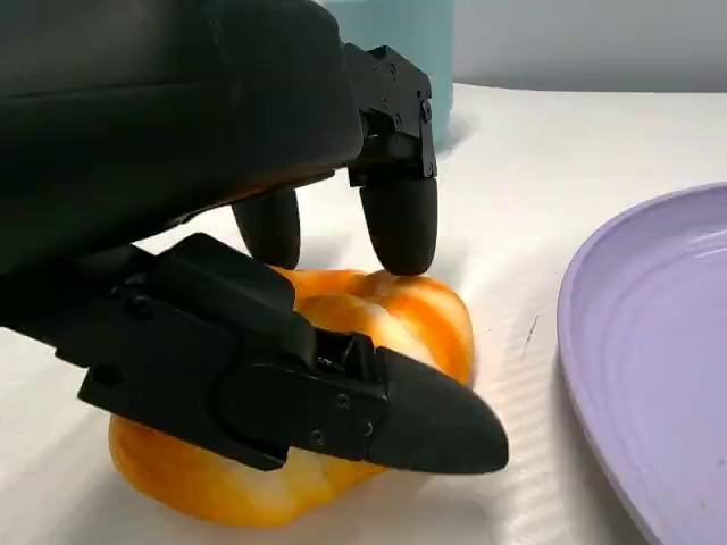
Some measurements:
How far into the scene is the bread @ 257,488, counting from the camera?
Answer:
approx. 9.8 cm
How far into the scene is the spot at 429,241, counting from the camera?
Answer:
approx. 15.7 cm
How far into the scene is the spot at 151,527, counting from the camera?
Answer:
approx. 11.5 cm
